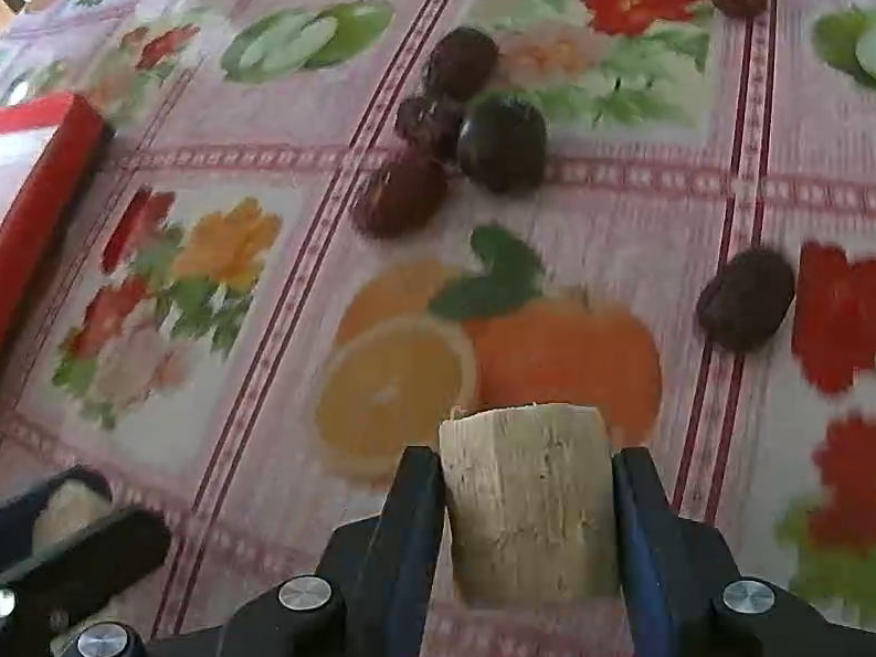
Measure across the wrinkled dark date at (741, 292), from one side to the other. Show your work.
True size ≈ 1.8 cm
Opposite edges: (719, 272), (779, 326)
Size in the image = √((779 - 719)² + (326 - 272)²) = 81 px
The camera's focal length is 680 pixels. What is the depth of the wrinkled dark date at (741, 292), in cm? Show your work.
Distance = focal length × true size / size in the image = 680 × 1.8 / 81 = 15.1 cm
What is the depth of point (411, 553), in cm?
9.0
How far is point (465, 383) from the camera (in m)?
0.16
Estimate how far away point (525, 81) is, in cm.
20.9
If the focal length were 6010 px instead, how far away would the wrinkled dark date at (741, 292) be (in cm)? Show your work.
Distance = focal length × true size / size in the image = 6010 × 1.8 / 81 = 133.6 cm
